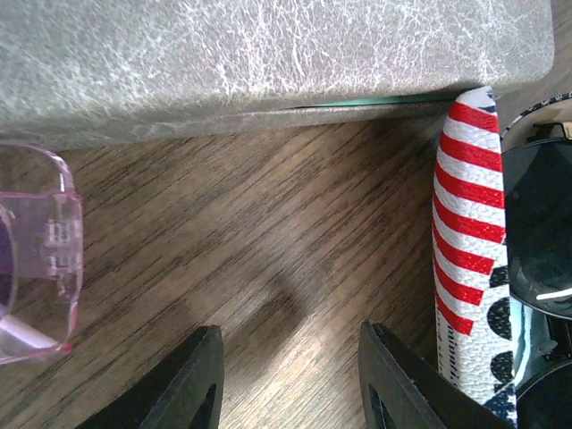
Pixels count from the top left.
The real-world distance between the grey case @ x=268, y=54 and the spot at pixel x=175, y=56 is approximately 1.8cm.
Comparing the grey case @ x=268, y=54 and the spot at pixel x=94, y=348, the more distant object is the spot at pixel x=94, y=348.
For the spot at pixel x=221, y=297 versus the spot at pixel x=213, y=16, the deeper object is the spot at pixel x=221, y=297.
